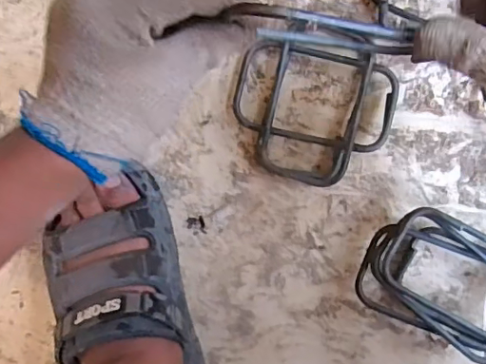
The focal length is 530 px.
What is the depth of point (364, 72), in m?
0.481
